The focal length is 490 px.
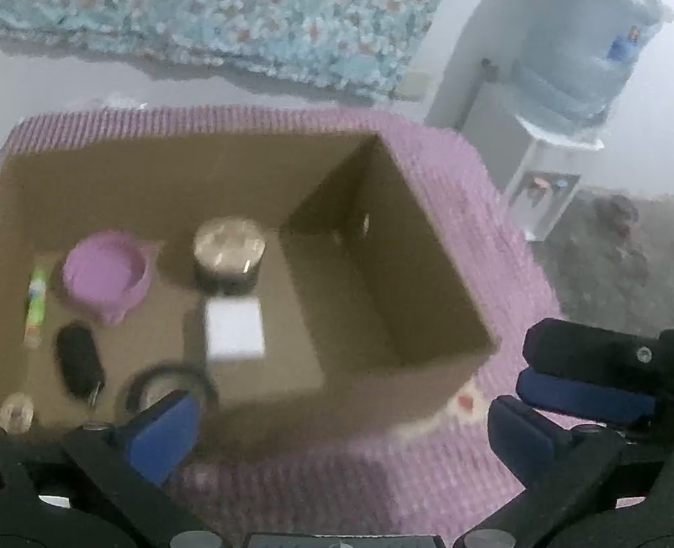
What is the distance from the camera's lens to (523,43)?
1.05m

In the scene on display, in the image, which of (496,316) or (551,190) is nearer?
(496,316)

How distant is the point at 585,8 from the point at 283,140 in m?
0.82

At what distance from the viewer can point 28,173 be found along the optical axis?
0.31 m

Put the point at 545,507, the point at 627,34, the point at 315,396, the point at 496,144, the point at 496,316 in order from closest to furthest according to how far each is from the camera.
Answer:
the point at 545,507
the point at 315,396
the point at 496,316
the point at 627,34
the point at 496,144

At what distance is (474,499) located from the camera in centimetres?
32.2

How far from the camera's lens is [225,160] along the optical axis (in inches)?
14.56

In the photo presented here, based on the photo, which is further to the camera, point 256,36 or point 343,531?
point 256,36

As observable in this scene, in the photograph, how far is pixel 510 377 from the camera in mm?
399

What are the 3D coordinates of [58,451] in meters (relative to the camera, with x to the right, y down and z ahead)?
(-0.055, 0.034, 0.082)

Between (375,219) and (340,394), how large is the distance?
192 millimetres

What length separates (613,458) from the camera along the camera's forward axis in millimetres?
78

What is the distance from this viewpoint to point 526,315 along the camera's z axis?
0.45m

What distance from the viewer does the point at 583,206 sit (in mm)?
1494

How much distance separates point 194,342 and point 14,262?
14.9 cm

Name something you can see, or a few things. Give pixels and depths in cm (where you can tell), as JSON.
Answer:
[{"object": "green-and-white tube", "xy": [36, 307], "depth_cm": 32.4}, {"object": "round tin", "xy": [230, 251], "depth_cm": 36.4}, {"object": "purple striped cloth", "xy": [342, 483], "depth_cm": 31.3}, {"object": "black ring", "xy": [167, 387]}, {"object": "open cardboard box", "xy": [395, 258], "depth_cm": 38.2}, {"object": "black key fob", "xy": [81, 360], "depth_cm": 30.9}]

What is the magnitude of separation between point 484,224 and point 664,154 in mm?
1452

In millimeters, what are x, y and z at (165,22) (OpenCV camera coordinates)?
(-329, -480, 825)
